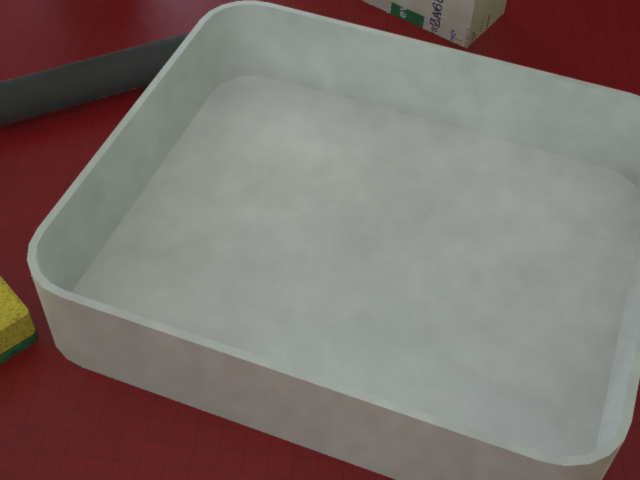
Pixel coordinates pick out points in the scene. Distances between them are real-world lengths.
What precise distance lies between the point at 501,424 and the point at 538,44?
298 mm

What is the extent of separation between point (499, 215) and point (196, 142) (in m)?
0.18

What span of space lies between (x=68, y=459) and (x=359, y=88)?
0.925 feet

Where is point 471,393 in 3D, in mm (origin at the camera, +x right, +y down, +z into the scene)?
(73, 74, 444)

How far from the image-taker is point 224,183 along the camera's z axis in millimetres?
530

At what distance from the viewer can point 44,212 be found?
51.6cm

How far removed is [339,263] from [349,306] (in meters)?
0.03

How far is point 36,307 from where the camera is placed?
1.555 ft

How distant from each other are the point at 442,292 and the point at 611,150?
0.464 feet

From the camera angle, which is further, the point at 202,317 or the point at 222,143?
the point at 222,143

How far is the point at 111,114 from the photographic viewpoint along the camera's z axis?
0.57 meters

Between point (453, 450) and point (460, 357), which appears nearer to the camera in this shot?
point (453, 450)

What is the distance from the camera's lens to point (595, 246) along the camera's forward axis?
506 millimetres

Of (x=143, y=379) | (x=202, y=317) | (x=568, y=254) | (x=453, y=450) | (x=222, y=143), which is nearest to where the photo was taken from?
(x=453, y=450)

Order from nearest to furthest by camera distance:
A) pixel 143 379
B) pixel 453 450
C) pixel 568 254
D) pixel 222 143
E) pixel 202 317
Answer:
pixel 453 450 < pixel 143 379 < pixel 202 317 < pixel 568 254 < pixel 222 143

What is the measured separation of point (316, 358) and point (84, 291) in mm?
126

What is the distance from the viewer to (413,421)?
375mm

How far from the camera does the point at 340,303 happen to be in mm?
477

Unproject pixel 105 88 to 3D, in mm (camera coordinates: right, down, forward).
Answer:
(-131, -93, 565)

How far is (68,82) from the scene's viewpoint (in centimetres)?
55.5

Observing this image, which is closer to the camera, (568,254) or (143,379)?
(143,379)

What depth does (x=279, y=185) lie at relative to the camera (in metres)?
0.53

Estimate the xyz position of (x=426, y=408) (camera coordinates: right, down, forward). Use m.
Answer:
(0.050, 0.080, 0.438)
